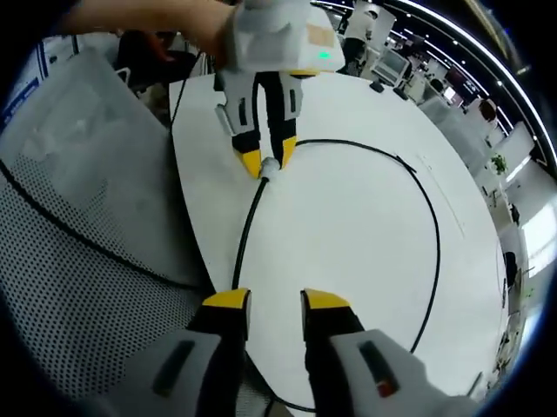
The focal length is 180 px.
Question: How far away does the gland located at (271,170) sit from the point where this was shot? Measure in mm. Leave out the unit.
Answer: 200

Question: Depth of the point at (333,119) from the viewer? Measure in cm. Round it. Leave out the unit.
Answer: 37

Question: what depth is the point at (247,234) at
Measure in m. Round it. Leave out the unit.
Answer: 0.20

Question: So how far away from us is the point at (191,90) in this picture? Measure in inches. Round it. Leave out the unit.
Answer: 13

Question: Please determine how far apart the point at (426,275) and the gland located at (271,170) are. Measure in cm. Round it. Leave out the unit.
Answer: 32

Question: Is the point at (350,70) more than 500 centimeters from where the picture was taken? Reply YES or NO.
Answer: NO

